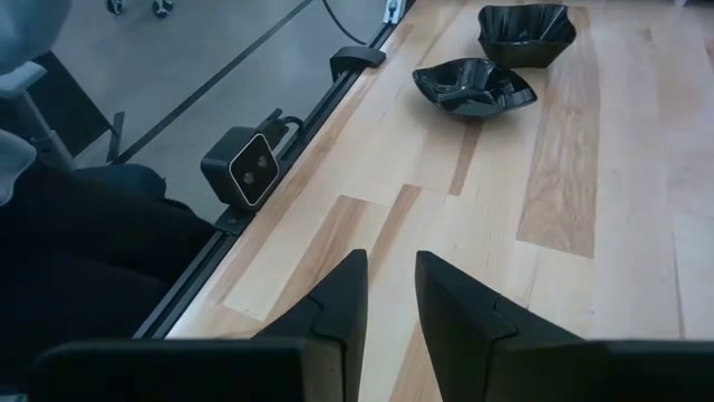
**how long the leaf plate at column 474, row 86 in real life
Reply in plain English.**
97 millimetres.

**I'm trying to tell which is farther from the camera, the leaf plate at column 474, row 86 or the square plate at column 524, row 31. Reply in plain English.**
The square plate is farther.

